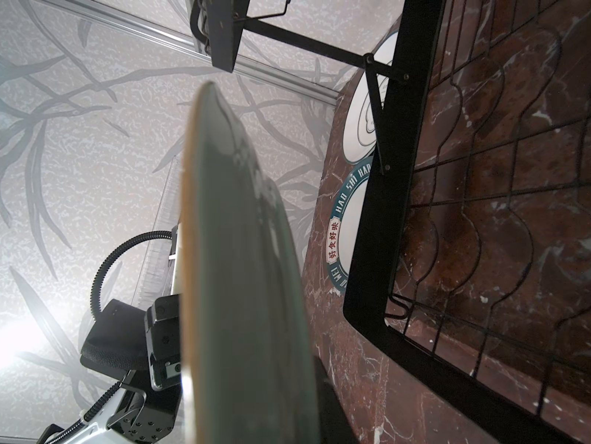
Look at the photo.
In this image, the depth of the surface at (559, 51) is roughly 19.6 centimeters.
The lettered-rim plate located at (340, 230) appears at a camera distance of 47.3 centimeters.
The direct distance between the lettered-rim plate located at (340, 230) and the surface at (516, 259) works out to 29.3 centimeters.
